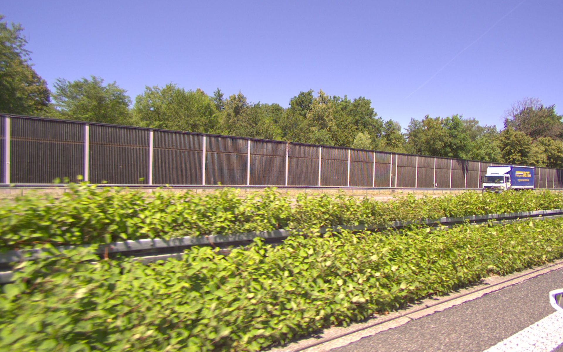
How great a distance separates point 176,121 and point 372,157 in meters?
24.2

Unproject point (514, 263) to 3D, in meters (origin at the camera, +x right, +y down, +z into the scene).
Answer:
(4.03, 1.44, 5.05)

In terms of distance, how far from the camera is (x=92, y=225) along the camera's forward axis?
3.07 m

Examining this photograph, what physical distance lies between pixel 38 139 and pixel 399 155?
35.4 m

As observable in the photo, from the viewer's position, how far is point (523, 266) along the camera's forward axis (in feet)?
17.3

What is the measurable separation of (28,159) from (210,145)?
11726 mm

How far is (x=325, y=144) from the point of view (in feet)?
99.5

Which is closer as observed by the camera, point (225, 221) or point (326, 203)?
point (225, 221)

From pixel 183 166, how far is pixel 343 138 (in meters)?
29.1

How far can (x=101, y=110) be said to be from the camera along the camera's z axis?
33213 millimetres

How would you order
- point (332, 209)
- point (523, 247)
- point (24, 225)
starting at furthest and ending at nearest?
point (523, 247), point (332, 209), point (24, 225)

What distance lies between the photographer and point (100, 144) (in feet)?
66.3

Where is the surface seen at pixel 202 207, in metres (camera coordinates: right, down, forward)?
(-1.05, 0.36, 3.72)

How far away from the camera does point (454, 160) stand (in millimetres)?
43065

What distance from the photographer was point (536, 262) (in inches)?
215

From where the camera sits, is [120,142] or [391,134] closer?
[120,142]

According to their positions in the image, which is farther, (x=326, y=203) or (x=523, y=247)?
(x=523, y=247)

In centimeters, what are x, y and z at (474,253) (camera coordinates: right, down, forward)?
(306, 116, 462)

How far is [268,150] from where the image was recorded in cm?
2696

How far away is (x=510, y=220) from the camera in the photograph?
22.2 feet

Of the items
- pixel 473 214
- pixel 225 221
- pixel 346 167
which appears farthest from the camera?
pixel 346 167

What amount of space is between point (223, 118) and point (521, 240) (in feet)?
142

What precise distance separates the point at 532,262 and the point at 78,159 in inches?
926
